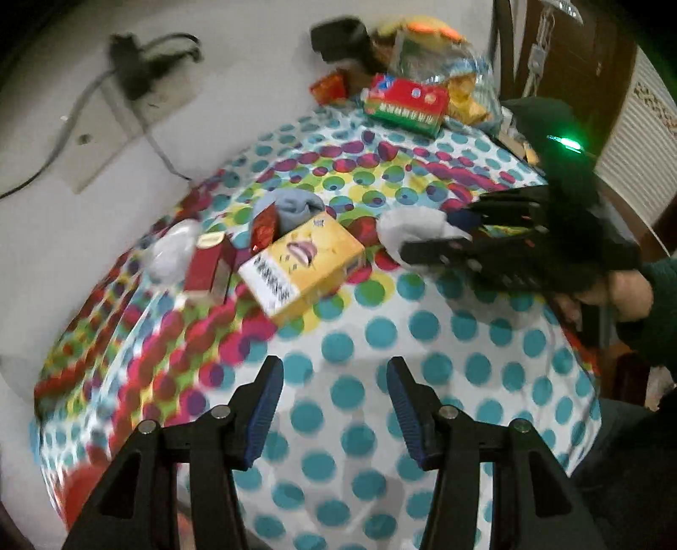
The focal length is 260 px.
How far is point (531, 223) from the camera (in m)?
0.151
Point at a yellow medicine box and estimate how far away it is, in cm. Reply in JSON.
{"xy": [306, 264], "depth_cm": 18.4}
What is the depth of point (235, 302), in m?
0.210
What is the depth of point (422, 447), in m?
0.063
